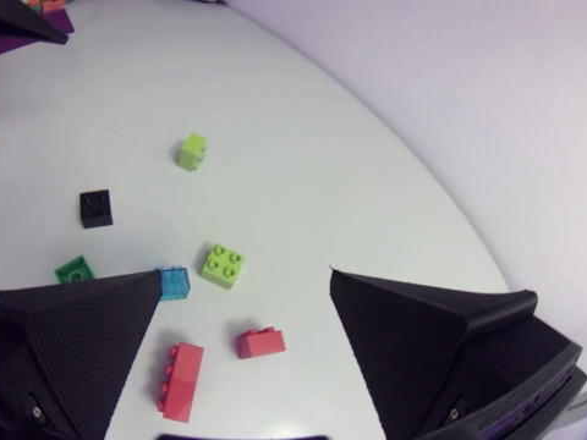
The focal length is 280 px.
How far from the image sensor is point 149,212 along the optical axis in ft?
0.839

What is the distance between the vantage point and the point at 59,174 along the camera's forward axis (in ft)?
0.730

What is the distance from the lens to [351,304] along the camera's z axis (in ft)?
0.324

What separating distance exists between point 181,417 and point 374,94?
698 mm

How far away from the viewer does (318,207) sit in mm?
363

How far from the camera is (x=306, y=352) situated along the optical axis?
9.95 inches

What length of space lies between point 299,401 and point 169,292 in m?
0.157

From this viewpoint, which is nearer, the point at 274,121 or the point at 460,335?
the point at 460,335

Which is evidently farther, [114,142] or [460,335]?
[114,142]

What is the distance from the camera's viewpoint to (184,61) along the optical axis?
429 mm

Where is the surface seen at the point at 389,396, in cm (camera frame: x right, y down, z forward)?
(3.1, 5.3, 6.9)

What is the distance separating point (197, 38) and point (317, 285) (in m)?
0.573

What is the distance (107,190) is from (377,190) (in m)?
0.389

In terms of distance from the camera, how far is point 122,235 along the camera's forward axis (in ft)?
0.755

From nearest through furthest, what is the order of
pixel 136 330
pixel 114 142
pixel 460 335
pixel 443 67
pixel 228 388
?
pixel 460 335 → pixel 136 330 → pixel 228 388 → pixel 114 142 → pixel 443 67

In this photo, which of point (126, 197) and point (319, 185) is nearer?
point (126, 197)

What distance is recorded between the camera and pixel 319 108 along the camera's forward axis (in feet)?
1.692

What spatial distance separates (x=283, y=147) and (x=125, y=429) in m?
0.395

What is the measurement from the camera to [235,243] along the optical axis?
28.2 cm

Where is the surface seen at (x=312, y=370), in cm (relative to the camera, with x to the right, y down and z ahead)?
(2.3, 14.8, 24.5)

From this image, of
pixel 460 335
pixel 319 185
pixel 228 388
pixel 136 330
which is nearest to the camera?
pixel 460 335

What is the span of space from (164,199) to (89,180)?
3.54 inches

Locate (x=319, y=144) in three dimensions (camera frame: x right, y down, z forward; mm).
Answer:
(45, -122, 444)
